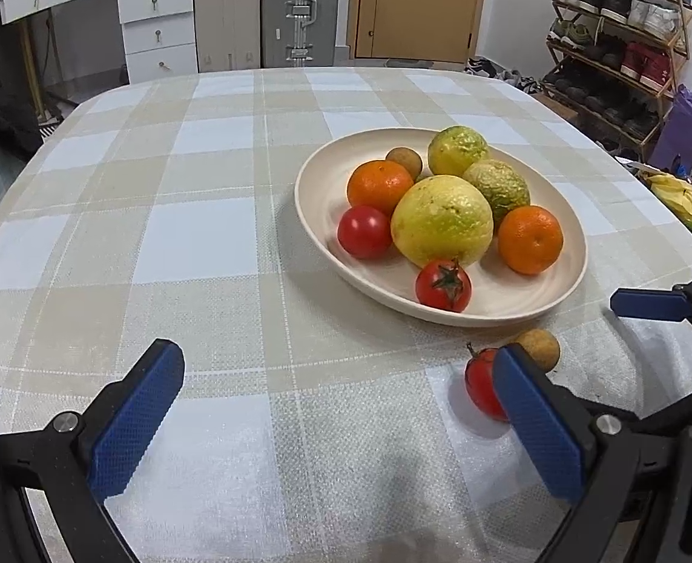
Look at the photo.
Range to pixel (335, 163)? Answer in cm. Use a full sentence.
In camera coordinates, pixel (335, 163) has a depth of 30.9cm.

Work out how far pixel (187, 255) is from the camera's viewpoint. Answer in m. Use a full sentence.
Pixel (187, 255) is at a depth of 0.248m.

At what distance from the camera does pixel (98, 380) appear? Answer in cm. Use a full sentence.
In camera coordinates, pixel (98, 380) has a depth of 17.5cm.

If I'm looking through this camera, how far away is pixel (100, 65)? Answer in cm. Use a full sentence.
The distance from the camera to pixel (100, 65) is 164.9cm.

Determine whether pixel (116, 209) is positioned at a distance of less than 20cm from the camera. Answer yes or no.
no

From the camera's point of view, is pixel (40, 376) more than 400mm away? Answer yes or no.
no

